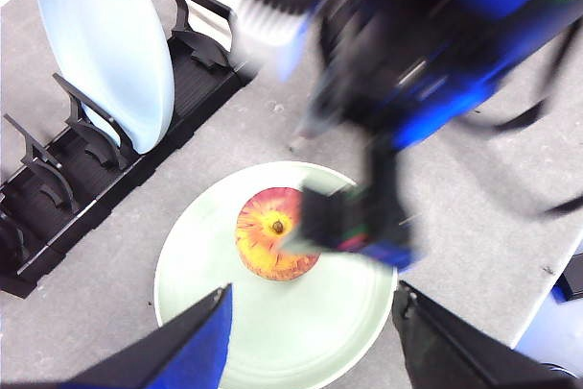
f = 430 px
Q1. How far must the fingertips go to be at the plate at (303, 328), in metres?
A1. 0.222

